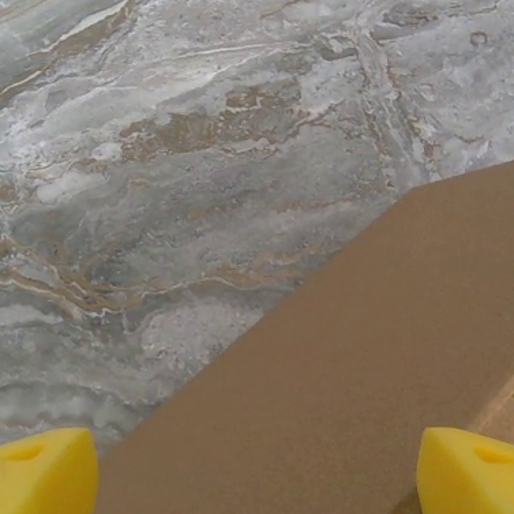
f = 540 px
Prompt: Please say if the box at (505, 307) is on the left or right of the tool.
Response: right

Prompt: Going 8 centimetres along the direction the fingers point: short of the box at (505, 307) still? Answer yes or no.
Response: no

